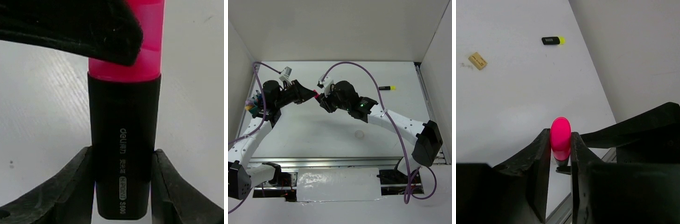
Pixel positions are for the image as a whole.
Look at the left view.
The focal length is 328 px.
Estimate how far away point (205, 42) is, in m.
0.408
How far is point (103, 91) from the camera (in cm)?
12.1
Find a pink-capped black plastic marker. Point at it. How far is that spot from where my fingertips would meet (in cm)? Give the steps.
Where the fingertips would meet: at (122, 156), depth ≈ 14.9 cm
Pink-capped black plastic marker: at (127, 124), depth ≈ 12.7 cm
Ahead = object depth − fingertip depth = 12.7 − 14.9 = -2.2 cm
Right of the fingertips ≈ 0.3 cm
Down from the fingertips ≈ -1.5 cm
Total distance = √(ahead² + right² + down²) = √((-2.2)² + 0.3² + (-1.5)²) = 2.7 cm
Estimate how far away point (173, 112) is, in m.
0.386
